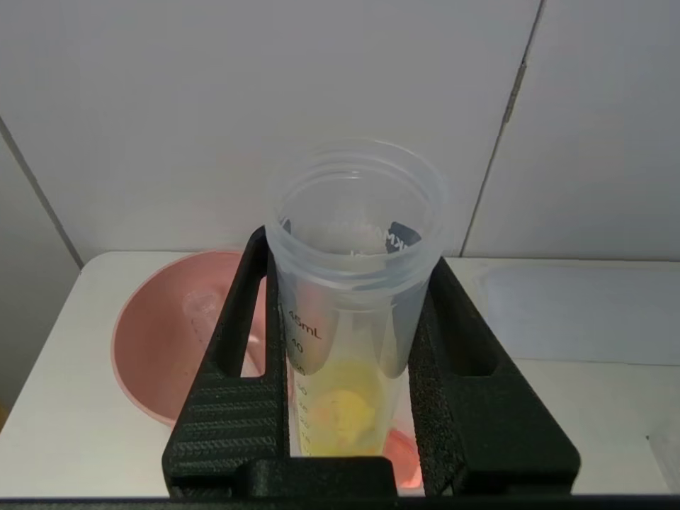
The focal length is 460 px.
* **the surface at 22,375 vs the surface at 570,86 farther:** the surface at 22,375
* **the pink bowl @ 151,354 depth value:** 0.35 meters
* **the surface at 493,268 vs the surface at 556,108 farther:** the surface at 493,268
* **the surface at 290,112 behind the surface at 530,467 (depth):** 0.28 meters
